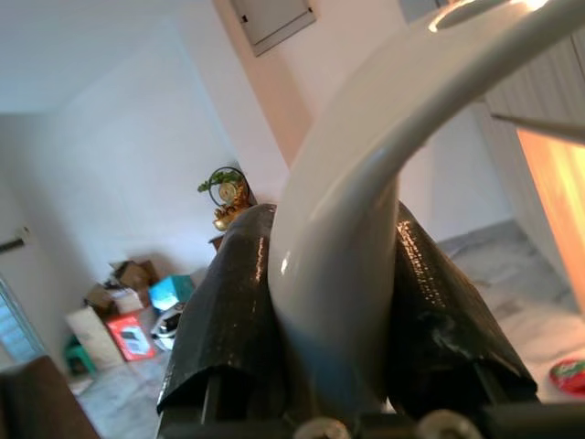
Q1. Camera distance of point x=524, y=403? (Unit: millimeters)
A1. about 66 millimeters

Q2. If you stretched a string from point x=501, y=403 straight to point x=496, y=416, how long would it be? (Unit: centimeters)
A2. about 0.5 centimeters

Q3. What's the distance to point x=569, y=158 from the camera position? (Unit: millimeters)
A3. about 1134 millimeters

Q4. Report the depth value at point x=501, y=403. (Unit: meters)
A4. about 0.067 meters

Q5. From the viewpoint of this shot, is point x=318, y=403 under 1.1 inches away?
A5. no

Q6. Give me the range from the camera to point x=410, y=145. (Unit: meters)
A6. about 0.070 meters

